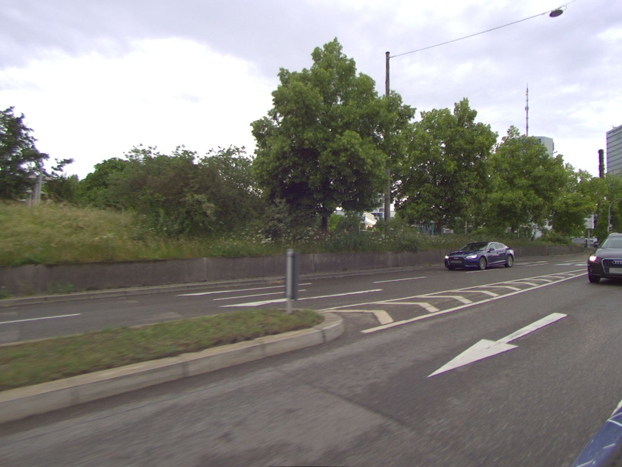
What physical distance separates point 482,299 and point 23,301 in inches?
456

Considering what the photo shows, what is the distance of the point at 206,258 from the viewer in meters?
14.0

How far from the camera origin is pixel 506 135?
32.1 metres

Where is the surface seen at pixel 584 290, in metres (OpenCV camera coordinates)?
(7.26, 1.46, 10.30)

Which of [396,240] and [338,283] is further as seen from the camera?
[396,240]

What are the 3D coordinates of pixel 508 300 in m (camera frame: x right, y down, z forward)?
(4.50, 1.46, 8.81)

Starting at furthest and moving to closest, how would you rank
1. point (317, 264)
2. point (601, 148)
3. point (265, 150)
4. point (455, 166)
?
point (601, 148), point (455, 166), point (265, 150), point (317, 264)

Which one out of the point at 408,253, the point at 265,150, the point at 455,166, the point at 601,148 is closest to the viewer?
the point at 265,150

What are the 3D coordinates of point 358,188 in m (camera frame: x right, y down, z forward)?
(2.37, -2.18, 19.18)

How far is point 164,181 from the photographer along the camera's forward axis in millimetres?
15819

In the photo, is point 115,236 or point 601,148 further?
point 601,148

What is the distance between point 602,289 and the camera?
10.4m

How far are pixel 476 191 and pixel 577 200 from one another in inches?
735

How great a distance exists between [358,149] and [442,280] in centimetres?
609

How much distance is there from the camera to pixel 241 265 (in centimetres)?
1486

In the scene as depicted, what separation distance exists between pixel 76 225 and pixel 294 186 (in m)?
9.96

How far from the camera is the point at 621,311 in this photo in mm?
7481

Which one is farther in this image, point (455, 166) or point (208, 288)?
point (455, 166)

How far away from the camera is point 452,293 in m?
9.87

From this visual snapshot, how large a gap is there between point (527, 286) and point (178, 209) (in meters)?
12.5

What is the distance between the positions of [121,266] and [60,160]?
35895 mm

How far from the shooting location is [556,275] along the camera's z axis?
1412cm

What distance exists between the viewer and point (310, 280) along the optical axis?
1485 centimetres
